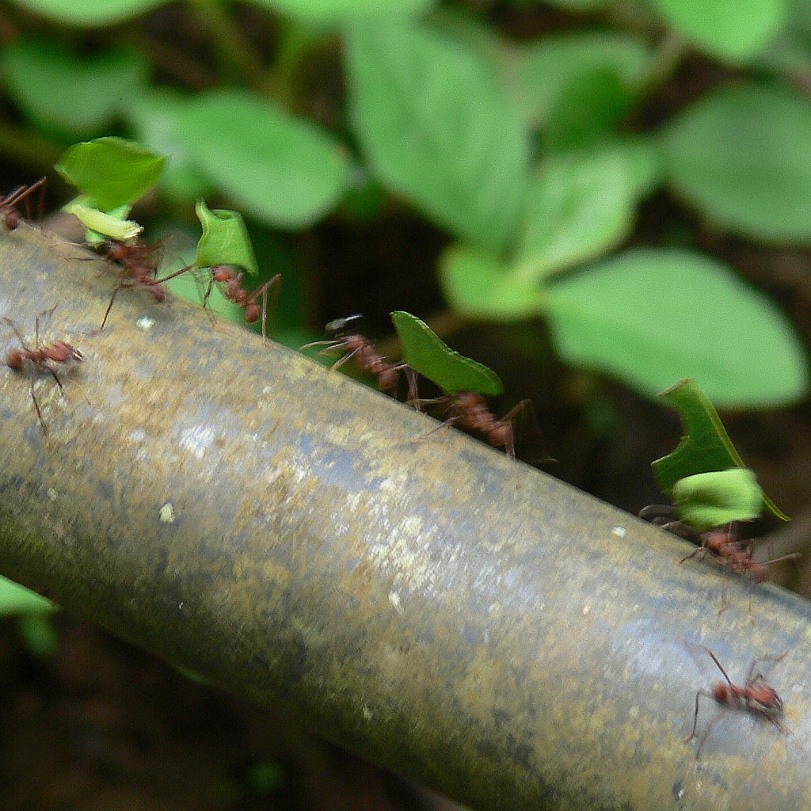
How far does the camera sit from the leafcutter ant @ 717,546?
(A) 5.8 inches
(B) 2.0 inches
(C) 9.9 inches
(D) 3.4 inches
A
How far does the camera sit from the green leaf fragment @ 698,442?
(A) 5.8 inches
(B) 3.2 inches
A
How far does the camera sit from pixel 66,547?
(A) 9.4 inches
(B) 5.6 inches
B
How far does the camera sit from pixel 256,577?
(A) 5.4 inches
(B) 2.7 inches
A
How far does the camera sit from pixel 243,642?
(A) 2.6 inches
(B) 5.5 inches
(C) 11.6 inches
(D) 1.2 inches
B
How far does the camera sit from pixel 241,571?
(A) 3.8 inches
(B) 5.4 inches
B
